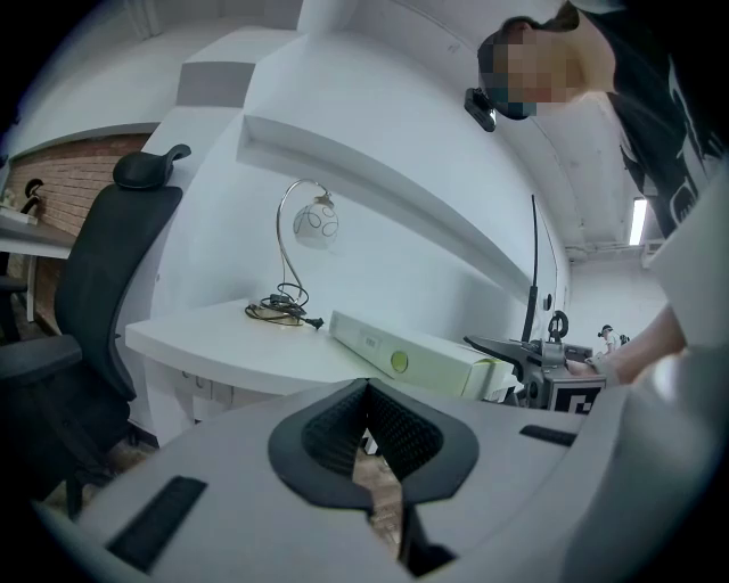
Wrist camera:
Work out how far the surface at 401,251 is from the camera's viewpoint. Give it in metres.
0.908 metres.
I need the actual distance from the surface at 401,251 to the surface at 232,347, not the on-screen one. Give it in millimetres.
865 millimetres.
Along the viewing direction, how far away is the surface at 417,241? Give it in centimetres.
94.5 centimetres.
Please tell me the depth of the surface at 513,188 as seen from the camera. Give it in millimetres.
1203 millimetres.
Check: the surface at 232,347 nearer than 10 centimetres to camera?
No.
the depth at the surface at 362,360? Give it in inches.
10.5 inches.
